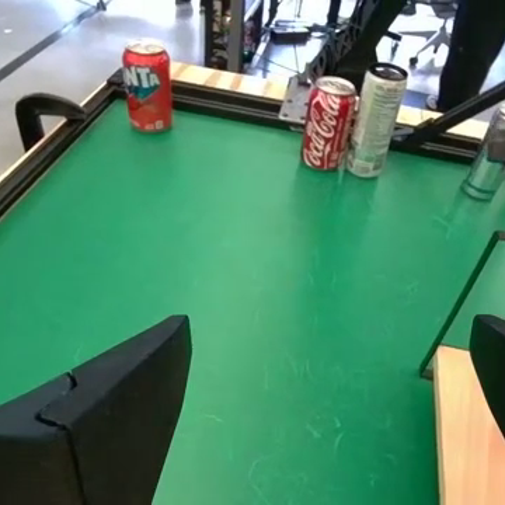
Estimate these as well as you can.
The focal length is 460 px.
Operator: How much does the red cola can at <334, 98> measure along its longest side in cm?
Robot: 12.7 centimetres
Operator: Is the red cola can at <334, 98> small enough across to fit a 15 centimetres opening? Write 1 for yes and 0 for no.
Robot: 1
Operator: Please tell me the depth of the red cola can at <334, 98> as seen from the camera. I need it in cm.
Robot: 60.7 centimetres
